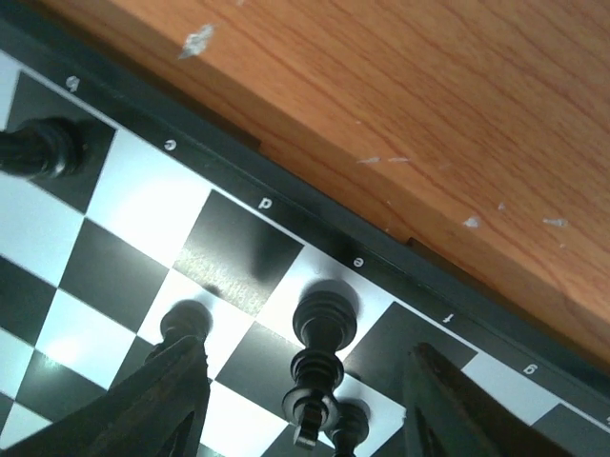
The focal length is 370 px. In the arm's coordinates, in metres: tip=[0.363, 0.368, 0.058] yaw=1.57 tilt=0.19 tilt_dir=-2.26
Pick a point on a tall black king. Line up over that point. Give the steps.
Tall black king: at (324, 357)
Going straight down, the gripper lands at: (309, 360)
Offset right in the picture ~ 0.004 m
Offset up in the picture ~ 0.002 m
Picture right, in the arm's axes = (cos(yaw), sin(yaw)) = (cos(1.57), sin(1.57)) = (0.001, 1.000)
Picture up, in the arm's axes = (-sin(yaw), cos(yaw)) = (-1.000, 0.001)
Move = offset right * picture right + offset up * picture up = 0.004 * (0.001, 1.000) + 0.002 * (-1.000, 0.001) = (-0.002, 0.004) m
Goal = tip + move = (0.363, 0.368) + (-0.002, 0.004) = (0.361, 0.372) m
Distance to move = sqrt((-0.002)**2 + 0.004**2) = 0.004 m
Lined up to begin with (within 0.02 m)? 0.004 < 0.02, so yes
